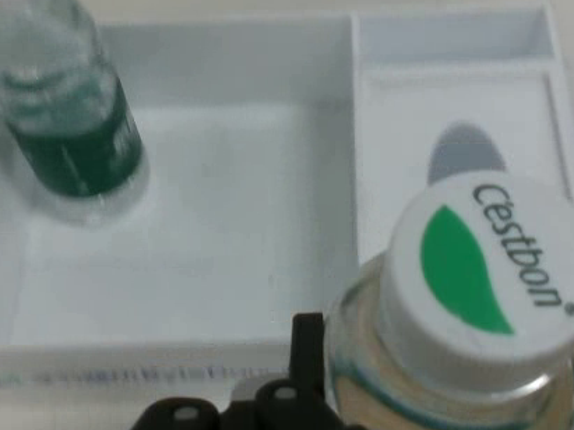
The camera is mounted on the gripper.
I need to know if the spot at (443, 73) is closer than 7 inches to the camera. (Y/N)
N.
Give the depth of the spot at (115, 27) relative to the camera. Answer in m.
Approximately 0.476 metres.
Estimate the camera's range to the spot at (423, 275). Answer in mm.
That's 136 millimetres.
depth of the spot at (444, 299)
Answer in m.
Its depth is about 0.133 metres.
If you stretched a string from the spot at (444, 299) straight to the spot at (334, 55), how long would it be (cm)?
Around 37.8 centimetres, point to point.
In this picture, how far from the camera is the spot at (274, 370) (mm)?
It's about 398 millimetres away.
